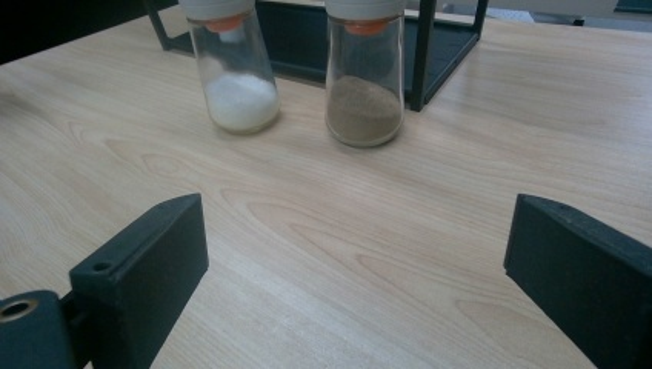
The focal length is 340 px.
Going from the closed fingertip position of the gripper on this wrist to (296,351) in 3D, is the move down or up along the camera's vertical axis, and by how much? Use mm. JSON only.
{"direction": "down", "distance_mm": 73}

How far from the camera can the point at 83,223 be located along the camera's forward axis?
23.0 cm

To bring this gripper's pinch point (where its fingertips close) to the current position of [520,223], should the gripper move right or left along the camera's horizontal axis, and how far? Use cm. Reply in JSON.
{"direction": "right", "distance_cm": 4.3}

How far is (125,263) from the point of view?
2.36 inches

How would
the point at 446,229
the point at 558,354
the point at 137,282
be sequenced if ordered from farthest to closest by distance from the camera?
the point at 446,229 > the point at 558,354 > the point at 137,282

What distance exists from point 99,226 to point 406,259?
20.5 centimetres

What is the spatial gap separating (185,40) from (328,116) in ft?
1.043

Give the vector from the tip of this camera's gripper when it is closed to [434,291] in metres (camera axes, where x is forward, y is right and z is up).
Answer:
(0.065, 0.049, -0.050)

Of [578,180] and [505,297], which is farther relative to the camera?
[578,180]

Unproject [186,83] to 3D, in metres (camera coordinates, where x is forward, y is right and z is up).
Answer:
(0.387, -0.161, 0.117)

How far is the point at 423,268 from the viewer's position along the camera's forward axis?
188 millimetres

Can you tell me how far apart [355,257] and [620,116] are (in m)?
0.264

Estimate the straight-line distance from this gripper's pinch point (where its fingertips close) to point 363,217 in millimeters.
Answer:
108

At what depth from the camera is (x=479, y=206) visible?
219 mm

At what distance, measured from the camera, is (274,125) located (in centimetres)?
30.7

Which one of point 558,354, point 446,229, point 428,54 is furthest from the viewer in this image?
point 428,54

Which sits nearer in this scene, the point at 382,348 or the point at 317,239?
the point at 382,348

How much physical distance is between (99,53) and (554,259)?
23.53 inches

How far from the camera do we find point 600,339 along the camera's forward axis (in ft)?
0.225

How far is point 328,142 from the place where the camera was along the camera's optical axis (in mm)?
283

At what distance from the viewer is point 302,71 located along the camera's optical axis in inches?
14.28

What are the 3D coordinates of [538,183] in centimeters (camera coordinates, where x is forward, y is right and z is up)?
(22.9, 14.7, 0.1)

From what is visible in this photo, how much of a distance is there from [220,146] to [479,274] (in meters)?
0.220

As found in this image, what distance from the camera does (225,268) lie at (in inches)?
7.74

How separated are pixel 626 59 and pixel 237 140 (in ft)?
1.328

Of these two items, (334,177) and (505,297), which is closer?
(505,297)

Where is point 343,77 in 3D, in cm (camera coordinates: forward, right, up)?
(23.7, 1.3, 7.6)
